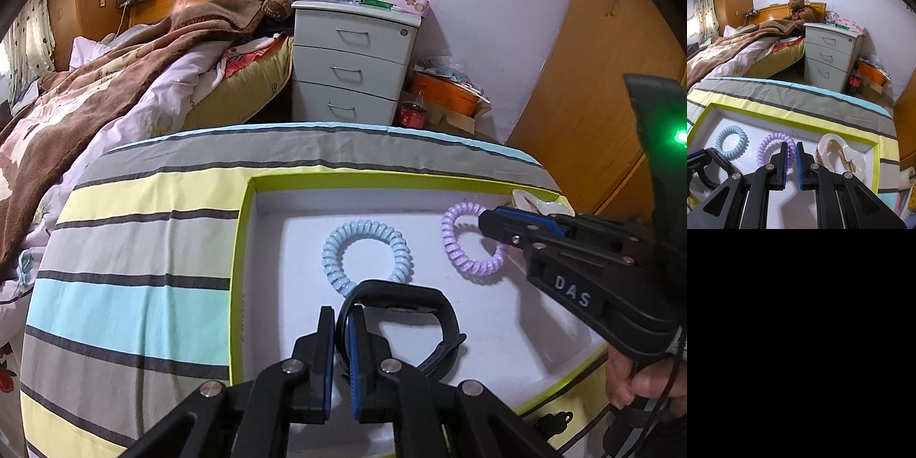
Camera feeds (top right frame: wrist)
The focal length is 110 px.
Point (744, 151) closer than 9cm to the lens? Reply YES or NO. NO
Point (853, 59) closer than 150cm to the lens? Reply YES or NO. YES
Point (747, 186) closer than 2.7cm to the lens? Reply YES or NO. NO
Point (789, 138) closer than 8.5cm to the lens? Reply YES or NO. NO
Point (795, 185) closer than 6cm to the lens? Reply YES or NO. NO
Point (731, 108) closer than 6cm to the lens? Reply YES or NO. NO
